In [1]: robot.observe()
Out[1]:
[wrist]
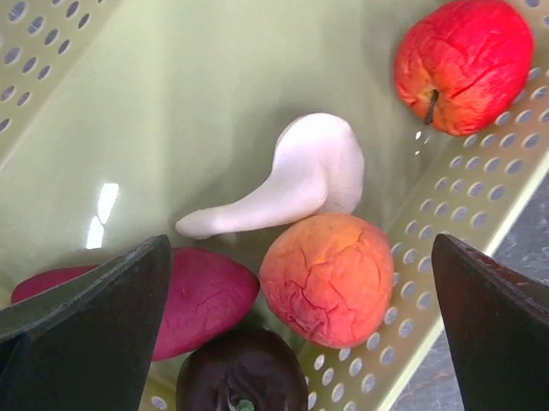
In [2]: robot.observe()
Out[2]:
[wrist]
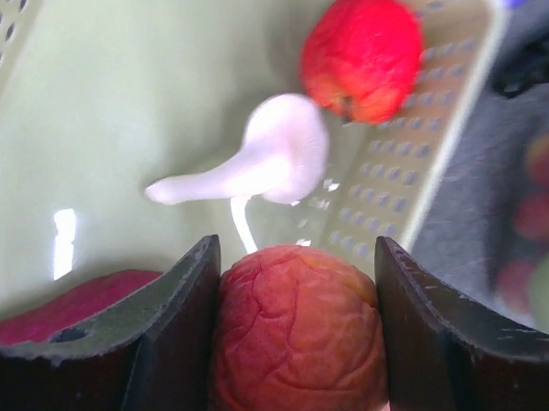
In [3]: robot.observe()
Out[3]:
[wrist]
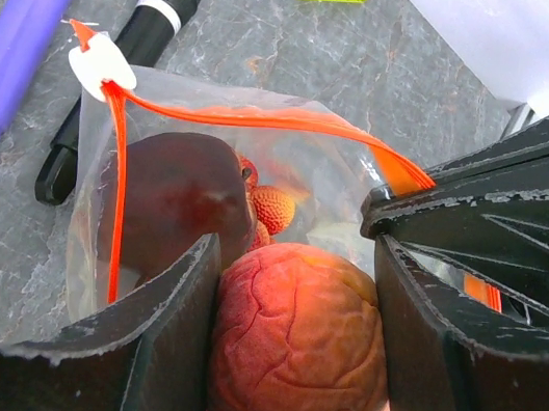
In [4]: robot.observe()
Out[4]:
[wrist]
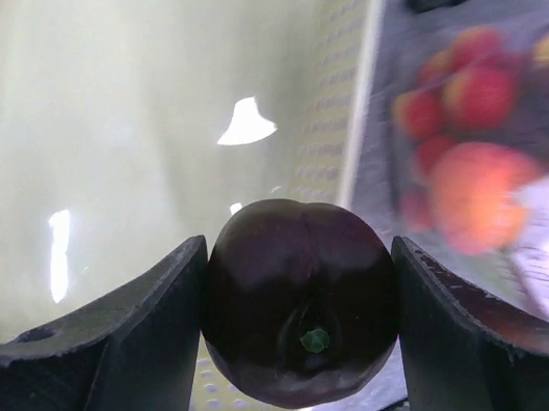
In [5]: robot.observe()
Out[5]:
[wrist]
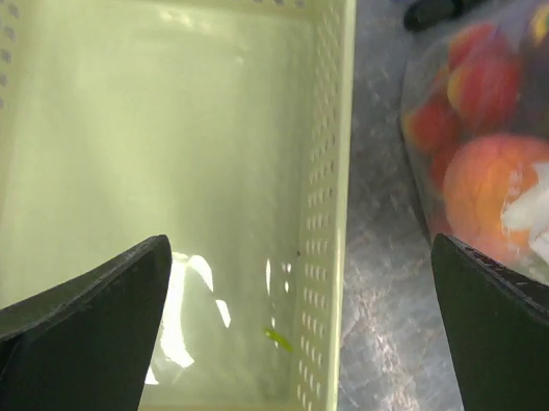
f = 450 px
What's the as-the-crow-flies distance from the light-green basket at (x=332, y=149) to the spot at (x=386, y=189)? 9.1 centimetres
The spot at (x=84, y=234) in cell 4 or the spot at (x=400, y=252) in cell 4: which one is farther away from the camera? The spot at (x=84, y=234) in cell 4
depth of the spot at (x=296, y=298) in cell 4 11.5 centimetres
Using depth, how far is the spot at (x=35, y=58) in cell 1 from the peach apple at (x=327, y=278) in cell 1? 15.6 centimetres
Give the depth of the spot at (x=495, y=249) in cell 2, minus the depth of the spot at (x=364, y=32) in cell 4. 8.2 centimetres
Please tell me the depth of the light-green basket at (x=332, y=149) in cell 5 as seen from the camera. 24.2 centimetres
